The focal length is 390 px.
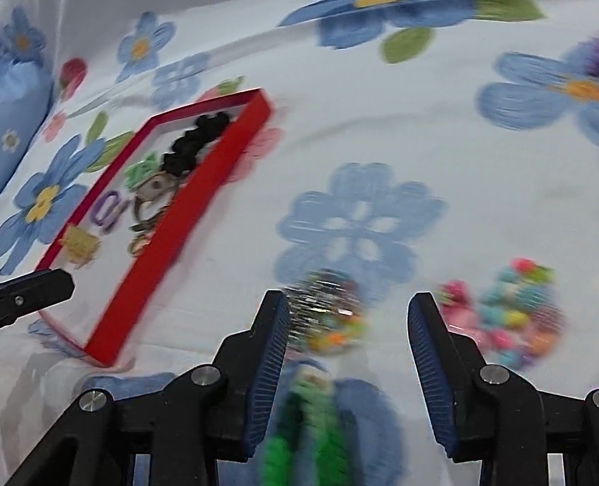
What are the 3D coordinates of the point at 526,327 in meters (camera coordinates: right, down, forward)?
(0.103, 0.042, 0.156)

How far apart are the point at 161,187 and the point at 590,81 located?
40.5cm

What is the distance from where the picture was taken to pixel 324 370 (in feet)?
0.62

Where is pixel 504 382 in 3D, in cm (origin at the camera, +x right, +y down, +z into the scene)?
(4.3, 3.1, 7.2)

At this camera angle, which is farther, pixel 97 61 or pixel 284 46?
pixel 97 61

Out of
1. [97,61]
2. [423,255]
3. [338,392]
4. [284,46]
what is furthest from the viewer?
[97,61]

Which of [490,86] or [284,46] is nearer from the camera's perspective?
[490,86]

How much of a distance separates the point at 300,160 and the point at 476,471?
0.822 feet

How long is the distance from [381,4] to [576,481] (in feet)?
1.58

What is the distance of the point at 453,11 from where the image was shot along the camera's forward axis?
0.34 meters

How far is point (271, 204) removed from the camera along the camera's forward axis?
0.956 ft

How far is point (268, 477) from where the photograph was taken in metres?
0.15

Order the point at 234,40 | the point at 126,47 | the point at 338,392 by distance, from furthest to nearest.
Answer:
the point at 126,47, the point at 234,40, the point at 338,392

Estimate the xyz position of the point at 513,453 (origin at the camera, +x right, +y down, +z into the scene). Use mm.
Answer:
(36, 39, 54)

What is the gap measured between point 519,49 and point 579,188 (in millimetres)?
180

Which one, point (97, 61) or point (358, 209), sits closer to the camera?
point (358, 209)

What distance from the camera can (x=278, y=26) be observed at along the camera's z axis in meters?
0.47

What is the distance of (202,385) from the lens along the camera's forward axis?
0.08 meters

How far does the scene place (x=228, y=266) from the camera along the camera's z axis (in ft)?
0.89

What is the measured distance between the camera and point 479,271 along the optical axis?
18.9cm

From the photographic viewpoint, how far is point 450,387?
7.5cm

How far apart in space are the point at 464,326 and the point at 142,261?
223 mm

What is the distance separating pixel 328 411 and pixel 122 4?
71.9 centimetres
